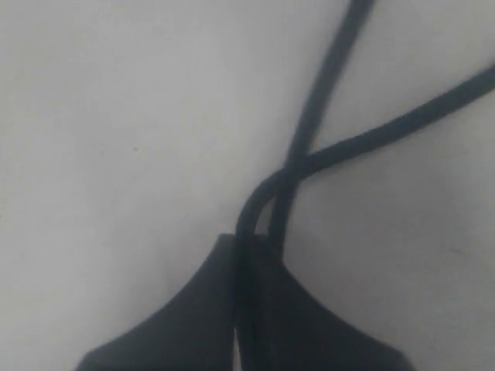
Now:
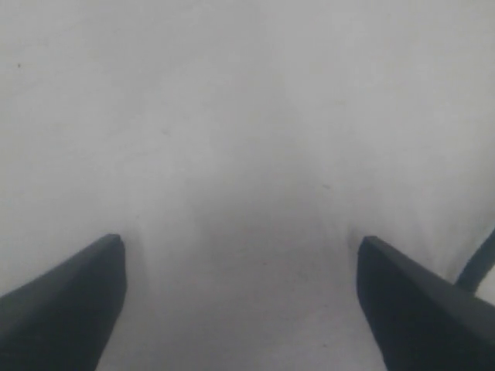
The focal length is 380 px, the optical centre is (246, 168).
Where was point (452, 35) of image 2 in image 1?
out of view
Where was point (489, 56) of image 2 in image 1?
out of view
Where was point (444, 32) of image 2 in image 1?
out of view
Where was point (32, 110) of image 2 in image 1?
[147, 187]
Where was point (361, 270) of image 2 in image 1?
on the gripper
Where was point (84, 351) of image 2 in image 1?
on the gripper
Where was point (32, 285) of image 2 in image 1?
on the gripper
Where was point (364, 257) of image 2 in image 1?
on the gripper
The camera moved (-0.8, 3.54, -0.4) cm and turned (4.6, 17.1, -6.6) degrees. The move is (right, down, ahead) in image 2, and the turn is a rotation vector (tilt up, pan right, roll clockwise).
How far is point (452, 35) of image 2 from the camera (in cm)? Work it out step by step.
Match in image 1: out of view, so can't triangulate
Depth by eye ≈ 15.0 cm
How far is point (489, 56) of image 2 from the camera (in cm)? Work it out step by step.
Match in image 1: out of view, so can't triangulate
Depth by eye ≈ 14.9 cm
